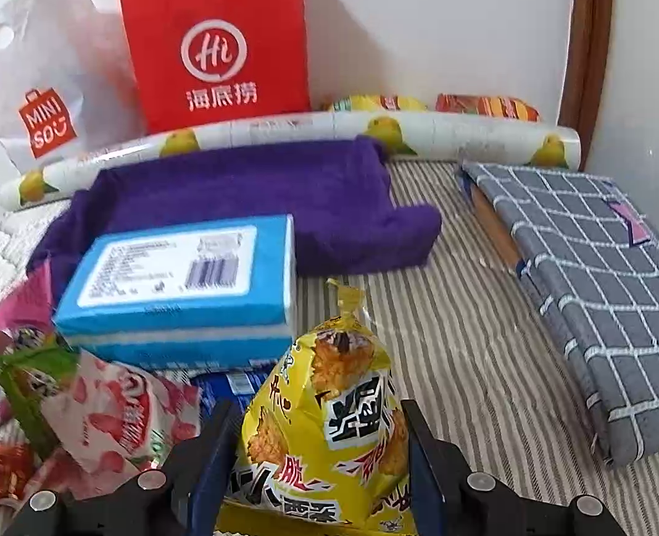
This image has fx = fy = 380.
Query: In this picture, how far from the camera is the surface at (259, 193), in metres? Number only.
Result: 0.402
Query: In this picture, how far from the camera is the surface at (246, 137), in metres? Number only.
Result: 0.430
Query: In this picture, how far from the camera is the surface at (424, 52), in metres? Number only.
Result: 0.522
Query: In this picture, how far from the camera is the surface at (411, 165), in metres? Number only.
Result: 0.467
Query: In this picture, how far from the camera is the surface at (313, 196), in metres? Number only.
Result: 0.391
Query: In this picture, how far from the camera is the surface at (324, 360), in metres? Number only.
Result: 0.087
